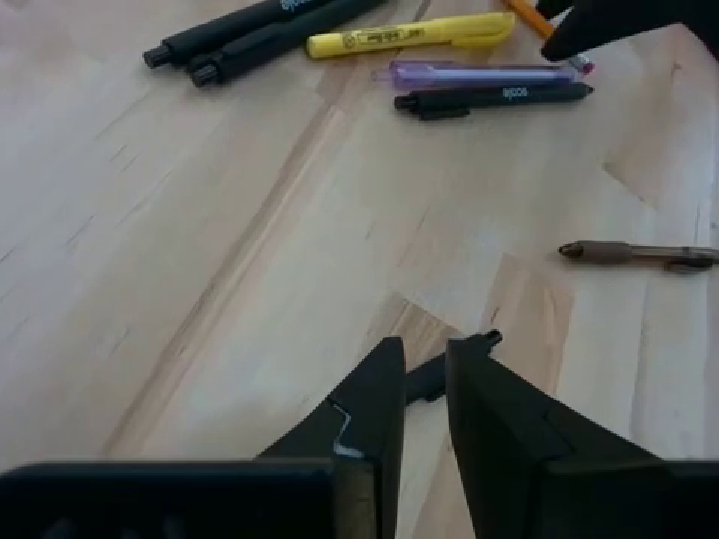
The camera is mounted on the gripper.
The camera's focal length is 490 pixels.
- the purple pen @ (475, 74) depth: 250 millimetres
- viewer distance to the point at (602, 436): 62 millimetres
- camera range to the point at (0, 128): 160 millimetres
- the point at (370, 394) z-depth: 77 millimetres
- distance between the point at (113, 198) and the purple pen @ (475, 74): 183 millimetres
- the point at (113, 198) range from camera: 166 millimetres
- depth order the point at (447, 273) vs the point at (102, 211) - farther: the point at (447, 273)
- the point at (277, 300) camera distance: 175 millimetres
